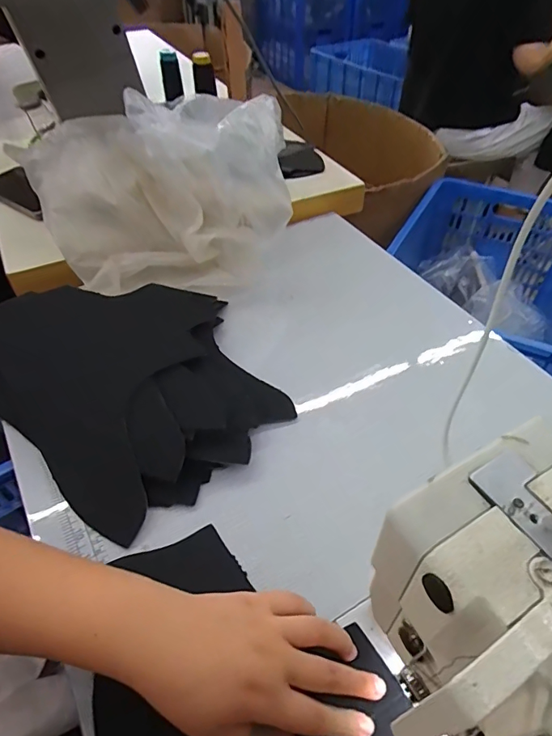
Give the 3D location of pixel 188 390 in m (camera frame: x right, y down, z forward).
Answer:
(-0.083, 0.022, 0.448)

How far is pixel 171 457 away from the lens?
0.409 meters

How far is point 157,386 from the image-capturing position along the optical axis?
0.442 metres

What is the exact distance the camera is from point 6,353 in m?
0.515

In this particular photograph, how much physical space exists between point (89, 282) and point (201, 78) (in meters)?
0.559

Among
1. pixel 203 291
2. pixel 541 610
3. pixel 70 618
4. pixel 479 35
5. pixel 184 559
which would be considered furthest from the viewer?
pixel 479 35

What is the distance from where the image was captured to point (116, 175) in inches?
24.85

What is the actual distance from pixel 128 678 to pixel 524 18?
1.871 metres

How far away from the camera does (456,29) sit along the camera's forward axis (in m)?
1.452

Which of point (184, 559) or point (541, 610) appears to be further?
point (184, 559)

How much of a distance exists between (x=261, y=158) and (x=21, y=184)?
412 millimetres

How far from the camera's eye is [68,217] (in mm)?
591

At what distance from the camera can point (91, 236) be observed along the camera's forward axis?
0.614 metres

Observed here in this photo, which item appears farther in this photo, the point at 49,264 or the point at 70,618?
the point at 49,264

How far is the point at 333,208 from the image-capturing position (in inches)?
30.70

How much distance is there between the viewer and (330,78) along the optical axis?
215.1 centimetres

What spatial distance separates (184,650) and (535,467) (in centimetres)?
22.3

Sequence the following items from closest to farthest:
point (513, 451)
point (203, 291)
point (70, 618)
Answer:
point (513, 451), point (70, 618), point (203, 291)

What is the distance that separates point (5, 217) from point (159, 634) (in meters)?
0.672

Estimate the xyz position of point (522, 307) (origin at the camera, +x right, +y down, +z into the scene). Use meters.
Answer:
(0.634, -0.153, 1.168)

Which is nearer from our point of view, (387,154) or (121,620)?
(121,620)

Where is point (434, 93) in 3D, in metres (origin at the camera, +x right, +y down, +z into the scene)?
(0.520, -0.895, 1.542)

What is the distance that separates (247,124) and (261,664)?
576 millimetres
